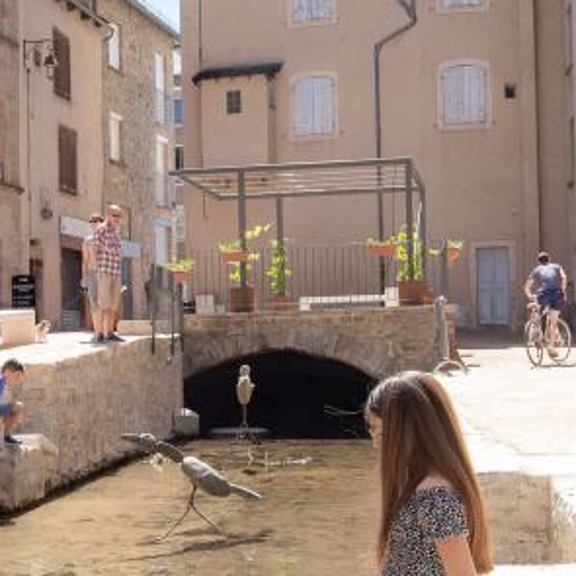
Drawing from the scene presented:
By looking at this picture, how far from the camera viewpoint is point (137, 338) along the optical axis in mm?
14824

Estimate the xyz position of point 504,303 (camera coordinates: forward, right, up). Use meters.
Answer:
(25.65, 4.46, -0.32)

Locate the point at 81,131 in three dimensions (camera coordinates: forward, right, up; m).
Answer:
(28.32, -4.50, 3.41)

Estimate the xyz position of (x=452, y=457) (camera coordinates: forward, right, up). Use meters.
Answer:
(2.96, 0.39, -0.40)

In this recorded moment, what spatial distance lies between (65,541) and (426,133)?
727 inches

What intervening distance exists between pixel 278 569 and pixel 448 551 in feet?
17.5

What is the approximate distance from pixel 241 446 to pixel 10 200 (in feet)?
31.9

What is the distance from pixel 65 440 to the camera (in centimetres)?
1201

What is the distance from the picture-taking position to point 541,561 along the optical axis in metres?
4.71

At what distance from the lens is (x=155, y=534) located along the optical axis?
961 centimetres

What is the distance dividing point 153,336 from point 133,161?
17.6m

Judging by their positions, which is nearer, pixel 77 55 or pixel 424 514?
pixel 424 514

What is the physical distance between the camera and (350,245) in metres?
24.1

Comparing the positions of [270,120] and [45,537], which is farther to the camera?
[270,120]

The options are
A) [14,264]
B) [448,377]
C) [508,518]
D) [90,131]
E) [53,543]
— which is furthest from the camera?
[90,131]

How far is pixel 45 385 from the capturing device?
11.6 meters

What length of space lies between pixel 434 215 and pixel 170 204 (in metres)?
12.2

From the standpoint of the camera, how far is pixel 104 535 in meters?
9.55

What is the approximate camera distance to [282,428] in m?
20.2

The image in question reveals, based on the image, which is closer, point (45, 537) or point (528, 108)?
point (45, 537)

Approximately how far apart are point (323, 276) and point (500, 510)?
20869 mm

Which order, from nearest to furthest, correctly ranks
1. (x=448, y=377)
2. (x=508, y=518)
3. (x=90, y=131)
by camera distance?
(x=508, y=518) < (x=448, y=377) < (x=90, y=131)

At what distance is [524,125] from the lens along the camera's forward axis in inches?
1014
